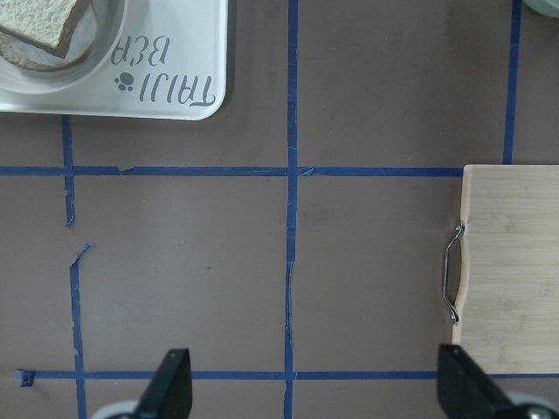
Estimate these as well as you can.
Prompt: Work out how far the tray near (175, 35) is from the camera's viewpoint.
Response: The estimated depth of the tray near (175, 35) from the camera is 16.7 inches.

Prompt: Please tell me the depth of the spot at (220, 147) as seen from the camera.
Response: The estimated depth of the spot at (220, 147) from the camera is 17.3 inches.

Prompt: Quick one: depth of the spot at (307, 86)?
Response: Relative to the camera, the spot at (307, 86) sits at a depth of 17.1 inches.

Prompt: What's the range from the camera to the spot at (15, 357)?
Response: The scene depth at the spot at (15, 357) is 18.4 inches.

